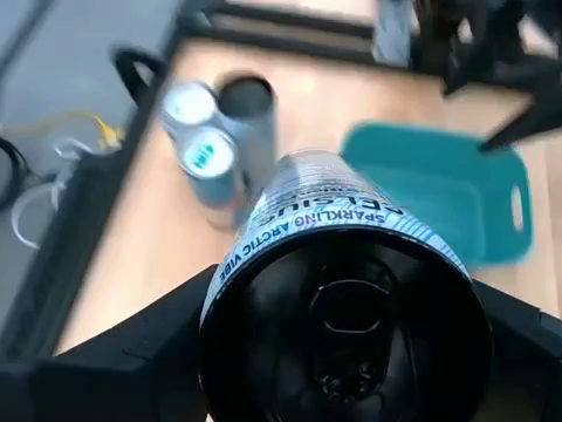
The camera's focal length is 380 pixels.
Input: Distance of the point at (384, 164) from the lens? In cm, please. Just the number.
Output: 48.0
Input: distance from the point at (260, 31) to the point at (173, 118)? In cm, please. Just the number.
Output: 27.8
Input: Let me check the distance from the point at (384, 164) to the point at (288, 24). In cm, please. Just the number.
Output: 27.3
